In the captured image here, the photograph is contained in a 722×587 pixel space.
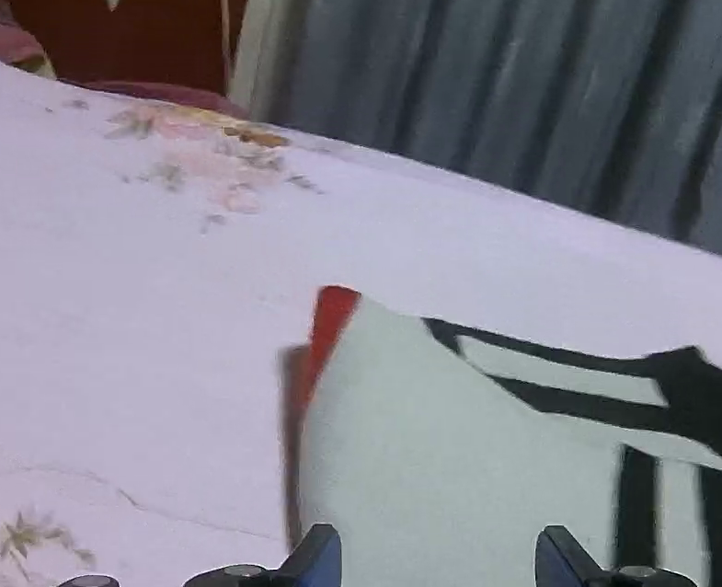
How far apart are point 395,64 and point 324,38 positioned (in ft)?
0.545

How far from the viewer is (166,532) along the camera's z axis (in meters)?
0.189

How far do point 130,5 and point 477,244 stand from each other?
1386 mm

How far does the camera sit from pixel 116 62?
4.966 ft

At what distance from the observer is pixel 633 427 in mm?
279

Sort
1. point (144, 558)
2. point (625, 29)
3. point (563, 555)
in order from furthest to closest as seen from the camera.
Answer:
1. point (625, 29)
2. point (144, 558)
3. point (563, 555)

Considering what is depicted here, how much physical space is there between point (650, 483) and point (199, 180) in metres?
0.300

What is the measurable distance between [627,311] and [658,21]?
1.236 m

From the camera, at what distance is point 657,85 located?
1.376 meters

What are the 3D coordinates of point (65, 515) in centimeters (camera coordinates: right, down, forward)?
(-8.9, 6.2, 18.4)

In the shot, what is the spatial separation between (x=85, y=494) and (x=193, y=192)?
0.228m

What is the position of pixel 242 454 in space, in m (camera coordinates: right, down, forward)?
(-0.040, 0.052, 0.223)

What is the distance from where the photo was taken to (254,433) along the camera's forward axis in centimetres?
23.3

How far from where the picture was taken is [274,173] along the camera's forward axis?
0.443 meters

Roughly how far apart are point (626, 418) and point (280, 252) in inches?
7.28

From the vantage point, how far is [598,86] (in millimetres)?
1420

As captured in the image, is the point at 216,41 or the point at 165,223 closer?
the point at 165,223

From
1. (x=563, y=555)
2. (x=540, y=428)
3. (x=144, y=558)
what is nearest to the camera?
(x=563, y=555)

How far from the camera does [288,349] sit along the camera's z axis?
28.1 centimetres

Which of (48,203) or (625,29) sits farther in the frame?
(625,29)

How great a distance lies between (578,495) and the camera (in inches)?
8.67

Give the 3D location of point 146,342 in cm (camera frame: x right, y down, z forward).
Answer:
(-8.5, 1.8, 26.5)

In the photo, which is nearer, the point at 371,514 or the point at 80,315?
the point at 371,514
